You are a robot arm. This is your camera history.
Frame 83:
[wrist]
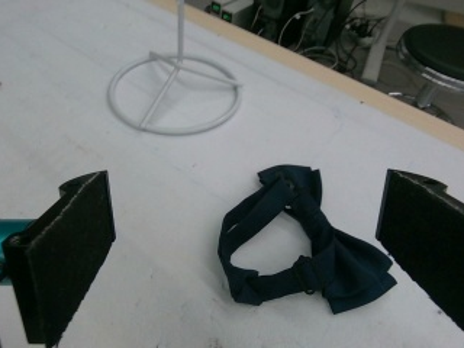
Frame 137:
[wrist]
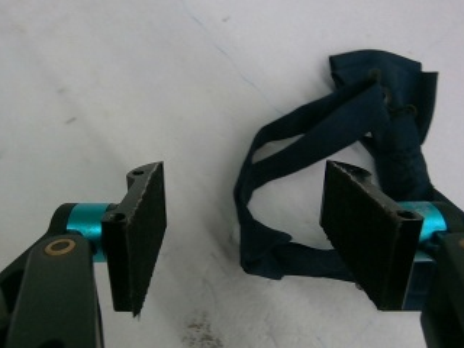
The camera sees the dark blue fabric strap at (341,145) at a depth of 13.1 cm.
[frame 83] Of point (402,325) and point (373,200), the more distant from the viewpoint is point (373,200).
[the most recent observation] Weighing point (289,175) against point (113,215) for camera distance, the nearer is point (113,215).
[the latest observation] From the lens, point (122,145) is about 13.6 cm away.
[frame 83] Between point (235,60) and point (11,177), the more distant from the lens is point (235,60).
